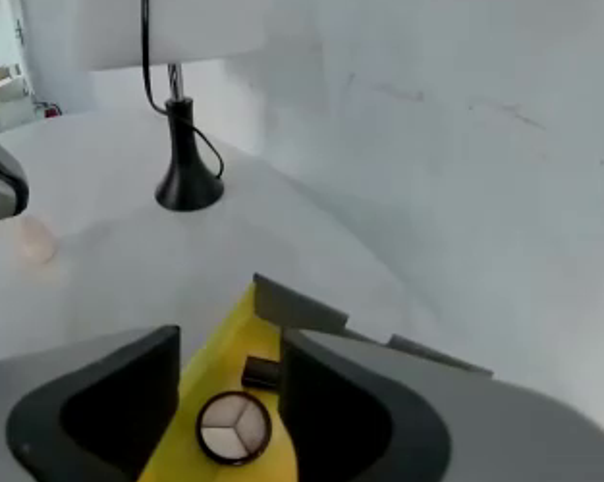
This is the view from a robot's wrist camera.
1. whats closer to the camera the small round compact at (234, 427) or the spot at pixel (122, 342)
a. the small round compact at (234, 427)
b. the spot at pixel (122, 342)
b. the spot at pixel (122, 342)
2. What's the camera's distance to the spot at pixel (164, 145)?
a. 261 millimetres
b. 485 millimetres
b. 485 millimetres
3. Give the 3D distance separating the spot at pixel (2, 241) and the small round compact at (234, 427).
a. 801 millimetres
b. 374 millimetres
c. 256 millimetres
d. 548 millimetres
b. 374 millimetres
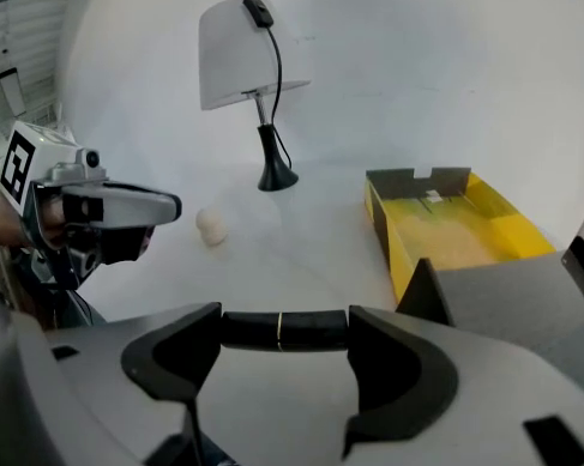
4. whats closer to the camera the spot at pixel (321, 207) or the spot at pixel (414, 252)
a. the spot at pixel (414, 252)
b. the spot at pixel (321, 207)
a. the spot at pixel (414, 252)
5. What's the camera's distance to the spot at pixel (256, 90)?
a. 243 millimetres
b. 129 millimetres
a. 243 millimetres
6. Give the 3D distance separating the spot at pixel (414, 252) and the spot at pixel (256, 90).
a. 334 millimetres
b. 235 millimetres
c. 473 millimetres
a. 334 millimetres
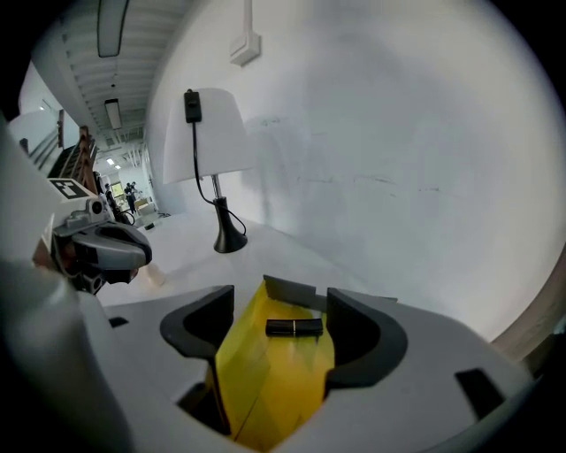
7. whats closer to the camera the small black tube at (294, 326) or the spot at pixel (230, 190)
a. the small black tube at (294, 326)
b. the spot at pixel (230, 190)
a. the small black tube at (294, 326)
8. What's the camera's distance to the spot at pixel (338, 156)?
a. 349 millimetres
b. 491 millimetres
c. 249 millimetres
d. 690 millimetres
c. 249 millimetres
9. Give the 3D distance separating the spot at pixel (302, 154) and the small black tube at (294, 326).
a. 334 millimetres
b. 2404 millimetres
c. 645 millimetres
d. 1245 millimetres
a. 334 millimetres
